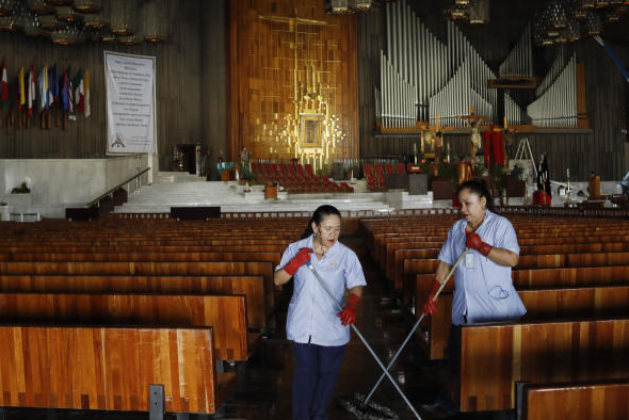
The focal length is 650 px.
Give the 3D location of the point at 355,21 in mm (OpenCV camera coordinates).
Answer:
(1367, -6269, 21305)

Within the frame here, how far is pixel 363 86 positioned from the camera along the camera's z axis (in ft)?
70.0

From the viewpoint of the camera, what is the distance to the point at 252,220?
1124cm

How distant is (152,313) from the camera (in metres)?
3.12

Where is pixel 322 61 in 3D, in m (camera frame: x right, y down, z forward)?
(0.26, -4.80, 20.71)

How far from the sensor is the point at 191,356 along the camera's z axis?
2582 millimetres

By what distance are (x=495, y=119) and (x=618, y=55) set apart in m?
5.08

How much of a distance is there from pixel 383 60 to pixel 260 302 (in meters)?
18.6

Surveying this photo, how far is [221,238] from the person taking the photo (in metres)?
6.43

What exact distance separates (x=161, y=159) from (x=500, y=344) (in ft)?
58.5

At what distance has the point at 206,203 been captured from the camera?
16.1 metres

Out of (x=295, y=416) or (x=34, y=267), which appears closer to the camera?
(x=295, y=416)

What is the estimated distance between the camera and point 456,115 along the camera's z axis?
21.6 m

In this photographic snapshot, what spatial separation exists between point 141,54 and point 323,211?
17.5 metres

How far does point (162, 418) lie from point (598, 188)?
51.3 ft

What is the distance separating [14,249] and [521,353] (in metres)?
4.25

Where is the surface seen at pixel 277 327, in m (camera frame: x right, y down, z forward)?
(-0.31, 0.97, 5.47)

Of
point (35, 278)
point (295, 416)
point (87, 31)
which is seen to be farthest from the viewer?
point (87, 31)

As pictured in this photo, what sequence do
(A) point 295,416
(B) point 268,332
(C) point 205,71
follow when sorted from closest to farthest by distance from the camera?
(A) point 295,416 → (B) point 268,332 → (C) point 205,71

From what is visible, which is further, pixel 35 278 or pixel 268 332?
pixel 268 332

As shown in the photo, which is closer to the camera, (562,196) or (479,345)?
(479,345)

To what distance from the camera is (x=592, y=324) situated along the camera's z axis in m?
2.54

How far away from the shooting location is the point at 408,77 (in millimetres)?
21498
